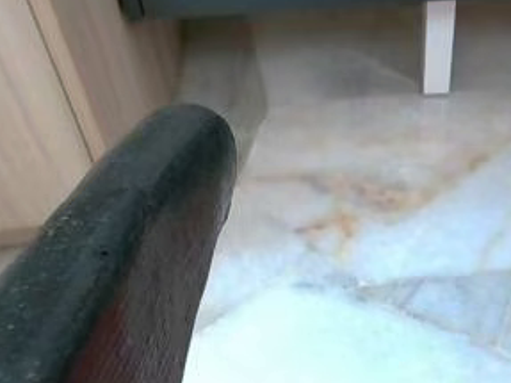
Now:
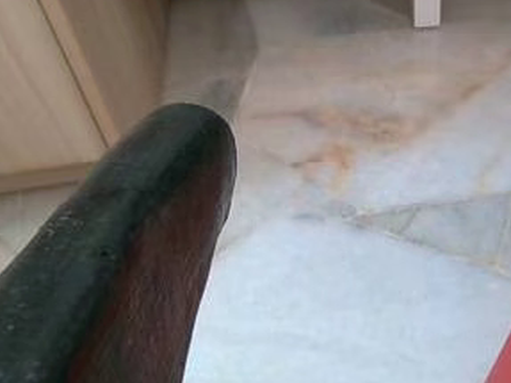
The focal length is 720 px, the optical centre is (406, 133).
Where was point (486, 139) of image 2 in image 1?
[492, 213]
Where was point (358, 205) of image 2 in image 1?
[360, 276]
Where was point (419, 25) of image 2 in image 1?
[428, 92]
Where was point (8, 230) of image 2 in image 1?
hidden
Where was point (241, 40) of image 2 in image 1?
[250, 99]
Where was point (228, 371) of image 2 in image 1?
out of view
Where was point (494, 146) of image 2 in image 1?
[499, 221]
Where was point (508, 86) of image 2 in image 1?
out of view
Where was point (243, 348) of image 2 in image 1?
out of view
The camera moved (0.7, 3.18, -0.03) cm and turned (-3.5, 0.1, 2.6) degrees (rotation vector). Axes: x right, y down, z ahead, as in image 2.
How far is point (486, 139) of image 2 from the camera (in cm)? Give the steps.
Same point in image 1: (492, 213)
Lens distortion: small
Without the rotation = (492, 213) rotated by (3.5, -0.1, -2.6) degrees = (493, 165)
Parallax in y = 165 - 139 = 26 px
Pixels from centre = 165 - 133 = 32 px
Depth = (focal length * move down - pixels from centre * move ahead) / parallax = (720 * 3.18 - 32 * (-0.03)) / 26 = (2289.6 - (-0.96)) / 26 = 2290.56 / 26 = 88.1 cm
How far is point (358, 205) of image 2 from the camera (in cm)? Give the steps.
Same point in image 1: (360, 276)
Lens distortion: small
Without the rotation = (360, 276) rotated by (3.5, -0.1, -2.6) degrees = (365, 233)
Parallax in y = 233 - 205 = 28 px
Pixels from centre = 233 - 133 = 100 px
Depth = (focal length * move down - pixels from centre * move ahead) / parallax = (720 * 3.18 - 100 * (-0.03)) / 28 = (2289.6 - (-3)) / 28 = 2292.6 / 28 = 81.9 cm
